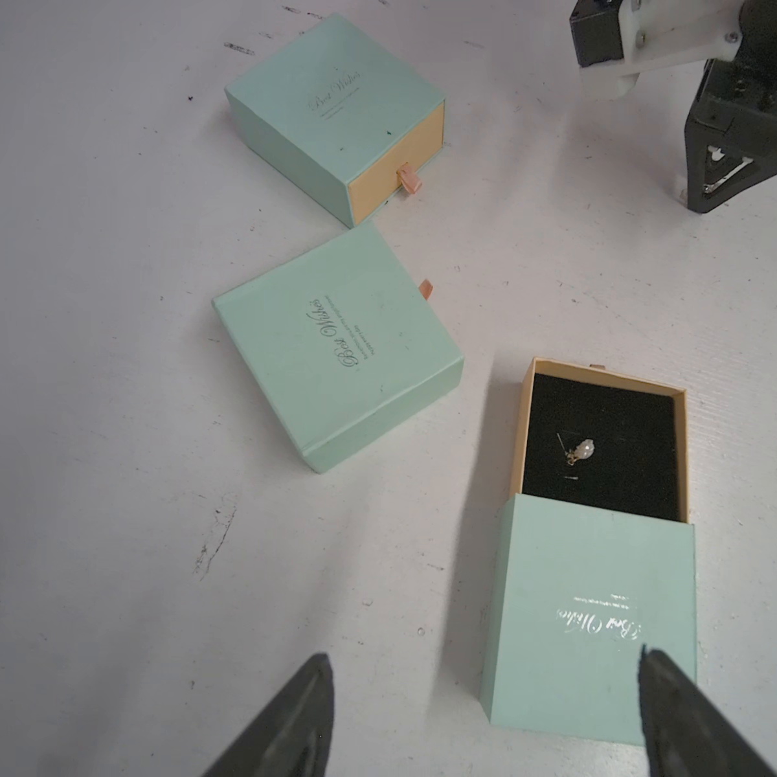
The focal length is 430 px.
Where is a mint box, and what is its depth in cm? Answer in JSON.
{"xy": [337, 111], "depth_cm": 24.7}
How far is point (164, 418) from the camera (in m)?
0.224
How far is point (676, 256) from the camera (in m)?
0.295
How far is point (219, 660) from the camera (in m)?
0.197
